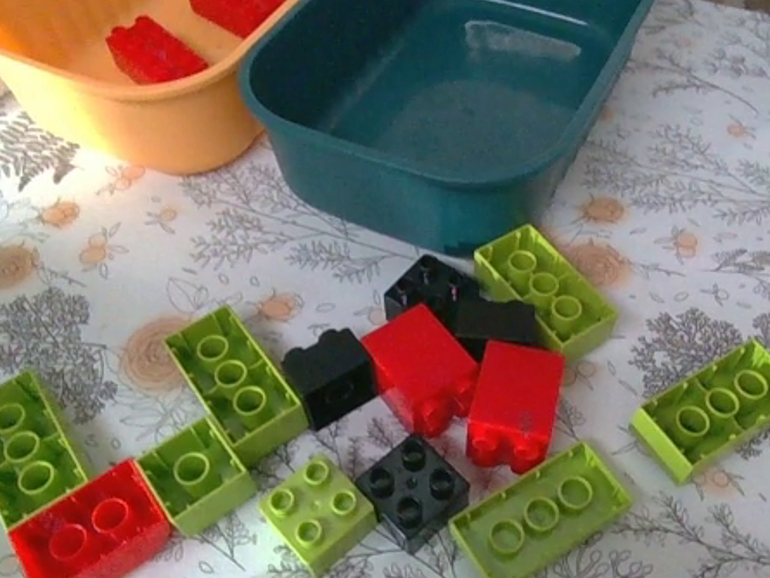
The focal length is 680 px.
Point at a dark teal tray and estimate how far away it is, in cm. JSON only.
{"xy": [428, 92], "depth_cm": 40.6}
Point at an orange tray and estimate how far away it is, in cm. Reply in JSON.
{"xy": [40, 14], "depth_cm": 38.4}
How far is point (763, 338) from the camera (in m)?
0.311
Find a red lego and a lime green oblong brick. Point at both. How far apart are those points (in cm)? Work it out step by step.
Red lego: at (424, 369), depth: about 26.6 cm
Lime green oblong brick: at (563, 502), depth: about 25.5 cm
Offset in the image plane: about 7.2 cm
Depth offset = 26.6 - 25.5 = 1.1 cm
Straight-line distance = sqrt(offset in the image plane^2 + depth offset^2) = sqrt(7.2^2 + 1.1^2) = 7.3 cm
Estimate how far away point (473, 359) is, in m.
0.285
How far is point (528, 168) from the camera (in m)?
0.278
